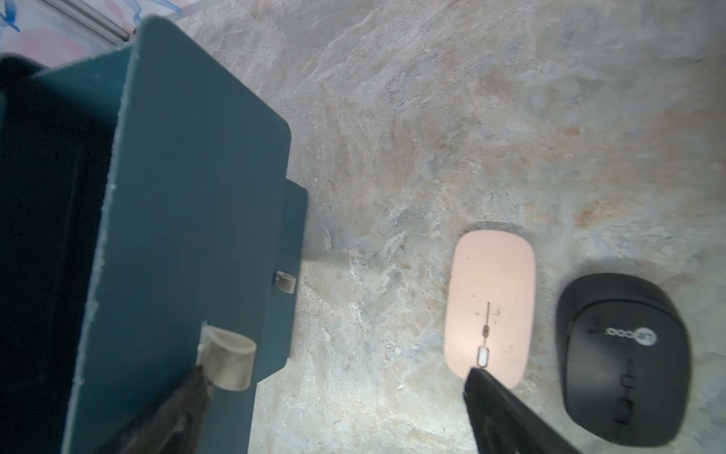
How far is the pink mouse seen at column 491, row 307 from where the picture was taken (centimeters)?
20.6 centimeters
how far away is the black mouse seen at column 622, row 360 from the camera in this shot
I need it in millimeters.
175 millimeters
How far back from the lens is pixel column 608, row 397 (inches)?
7.0 inches
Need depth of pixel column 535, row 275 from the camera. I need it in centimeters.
20.6 centimeters
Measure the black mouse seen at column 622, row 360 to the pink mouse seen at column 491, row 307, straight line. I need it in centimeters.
7.2 centimeters
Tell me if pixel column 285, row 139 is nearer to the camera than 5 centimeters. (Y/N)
N
